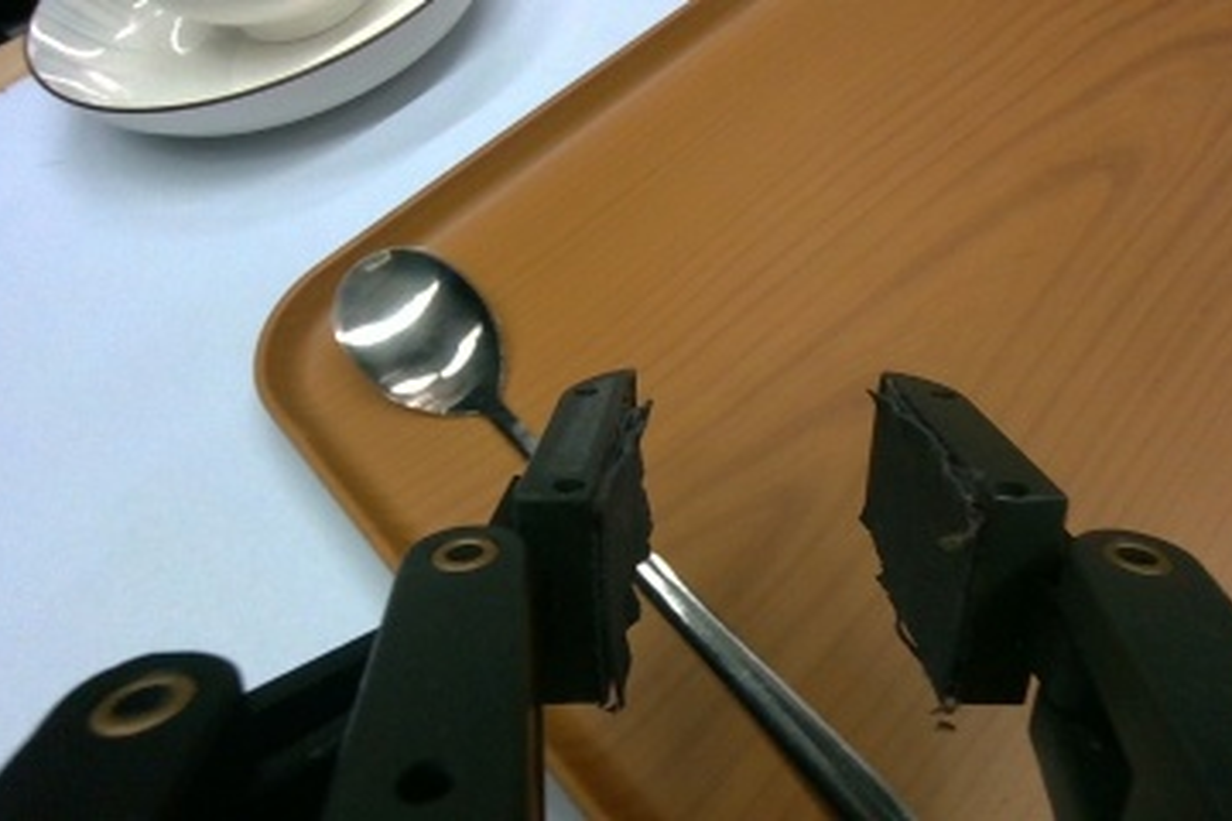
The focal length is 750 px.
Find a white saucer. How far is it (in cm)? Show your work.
Position in the image: (165, 76)
Edges: (32, 68), (398, 68)
Apparent span = 398 - 32 = 366 px
Actual span ~ 13.3 cm
Depth = focal length * actual span / apparent span = 750 * 13.3 / 366 = 27.3 cm
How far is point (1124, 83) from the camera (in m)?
0.22
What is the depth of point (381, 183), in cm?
25.1
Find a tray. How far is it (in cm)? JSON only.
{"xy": [1059, 206], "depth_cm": 20.0}
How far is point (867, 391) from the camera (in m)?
0.18
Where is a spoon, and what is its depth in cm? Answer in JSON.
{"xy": [419, 333], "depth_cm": 19.3}
